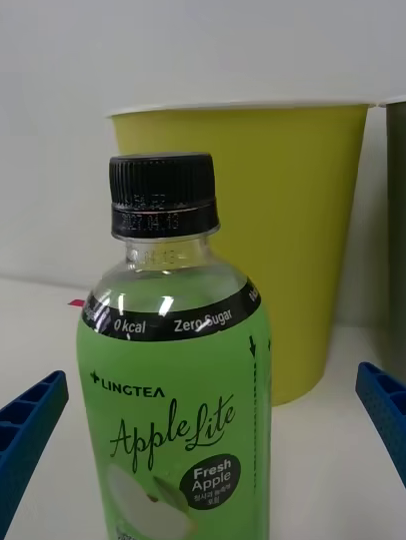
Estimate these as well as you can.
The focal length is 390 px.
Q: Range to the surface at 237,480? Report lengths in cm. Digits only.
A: 11.9
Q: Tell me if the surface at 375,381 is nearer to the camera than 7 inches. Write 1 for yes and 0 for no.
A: 1
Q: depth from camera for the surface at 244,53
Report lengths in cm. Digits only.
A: 37.0
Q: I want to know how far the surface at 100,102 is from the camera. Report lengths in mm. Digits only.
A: 448
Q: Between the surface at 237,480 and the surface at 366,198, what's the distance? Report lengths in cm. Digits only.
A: 33.3
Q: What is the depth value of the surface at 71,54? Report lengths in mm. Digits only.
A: 440
